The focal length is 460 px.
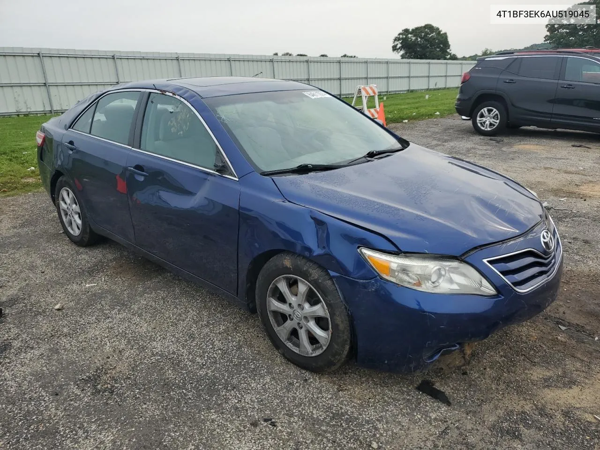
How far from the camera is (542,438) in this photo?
218 centimetres

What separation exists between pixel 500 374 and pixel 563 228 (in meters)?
2.84

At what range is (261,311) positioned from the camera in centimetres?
283

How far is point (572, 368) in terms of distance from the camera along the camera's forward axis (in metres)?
2.67

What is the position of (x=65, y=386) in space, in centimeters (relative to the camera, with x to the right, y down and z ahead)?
(-134, 92, 266)

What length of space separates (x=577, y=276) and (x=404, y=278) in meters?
2.35

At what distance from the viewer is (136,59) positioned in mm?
20938

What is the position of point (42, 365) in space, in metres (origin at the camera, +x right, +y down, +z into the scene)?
(-1.58, 0.86, 2.85)

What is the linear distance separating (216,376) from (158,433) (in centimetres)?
49

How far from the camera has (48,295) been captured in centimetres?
375

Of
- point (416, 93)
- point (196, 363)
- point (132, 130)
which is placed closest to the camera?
point (196, 363)

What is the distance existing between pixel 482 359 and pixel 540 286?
0.60m

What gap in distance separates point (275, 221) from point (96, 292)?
2.01 m

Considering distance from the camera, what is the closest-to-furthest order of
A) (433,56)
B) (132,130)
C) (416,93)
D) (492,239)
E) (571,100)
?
(492,239)
(132,130)
(571,100)
(416,93)
(433,56)

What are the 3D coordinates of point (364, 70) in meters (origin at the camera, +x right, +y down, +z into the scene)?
(3.90, -9.35, 28.06)

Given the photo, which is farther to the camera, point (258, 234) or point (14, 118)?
point (14, 118)

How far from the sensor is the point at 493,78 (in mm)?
9953

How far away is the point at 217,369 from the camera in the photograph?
277 centimetres

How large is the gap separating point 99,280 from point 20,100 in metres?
18.0

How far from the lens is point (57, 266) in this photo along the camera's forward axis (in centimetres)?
430

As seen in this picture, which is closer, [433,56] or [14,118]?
[14,118]

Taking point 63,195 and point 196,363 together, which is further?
point 63,195

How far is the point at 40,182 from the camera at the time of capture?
23.8ft
